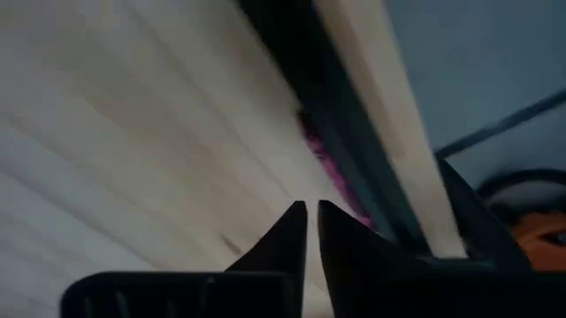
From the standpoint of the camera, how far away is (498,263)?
15.2 centimetres

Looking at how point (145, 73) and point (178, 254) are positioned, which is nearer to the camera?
point (145, 73)

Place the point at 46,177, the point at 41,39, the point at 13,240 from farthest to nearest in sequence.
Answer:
the point at 13,240 > the point at 46,177 > the point at 41,39

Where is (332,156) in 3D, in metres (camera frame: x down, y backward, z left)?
(-0.002, -0.131, -0.021)

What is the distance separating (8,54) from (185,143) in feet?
0.227

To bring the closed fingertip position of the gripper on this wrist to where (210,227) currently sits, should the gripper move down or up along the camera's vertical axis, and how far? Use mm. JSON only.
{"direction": "down", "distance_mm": 20}

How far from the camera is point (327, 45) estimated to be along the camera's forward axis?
9.9 cm

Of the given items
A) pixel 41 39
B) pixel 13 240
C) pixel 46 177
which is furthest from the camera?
pixel 13 240

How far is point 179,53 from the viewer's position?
0.110 meters

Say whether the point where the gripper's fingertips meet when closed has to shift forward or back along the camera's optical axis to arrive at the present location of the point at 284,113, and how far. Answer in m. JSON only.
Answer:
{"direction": "forward", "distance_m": 0.020}

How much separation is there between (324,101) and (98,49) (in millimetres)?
87

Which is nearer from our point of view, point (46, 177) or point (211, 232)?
point (46, 177)

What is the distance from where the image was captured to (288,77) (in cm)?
11.3

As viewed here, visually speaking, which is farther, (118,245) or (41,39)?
(118,245)

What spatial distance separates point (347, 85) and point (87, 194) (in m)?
0.137

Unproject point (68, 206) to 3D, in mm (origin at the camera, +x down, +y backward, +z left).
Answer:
(24, -148, 113)

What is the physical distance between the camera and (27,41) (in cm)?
10.2

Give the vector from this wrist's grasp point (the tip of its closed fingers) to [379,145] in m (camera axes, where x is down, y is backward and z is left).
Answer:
(-0.025, -0.015, -0.030)

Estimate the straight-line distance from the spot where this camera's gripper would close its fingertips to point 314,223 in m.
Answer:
0.068

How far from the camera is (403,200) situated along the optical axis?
0.141 metres

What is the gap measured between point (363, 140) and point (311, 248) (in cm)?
9.6

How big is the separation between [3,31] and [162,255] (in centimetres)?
13.2

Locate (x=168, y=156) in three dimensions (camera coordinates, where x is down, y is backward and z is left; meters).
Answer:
(-0.002, -0.137, 0.056)

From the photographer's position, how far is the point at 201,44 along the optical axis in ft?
0.358

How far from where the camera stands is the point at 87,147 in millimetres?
130

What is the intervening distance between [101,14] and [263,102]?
66 mm

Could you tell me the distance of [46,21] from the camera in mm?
100
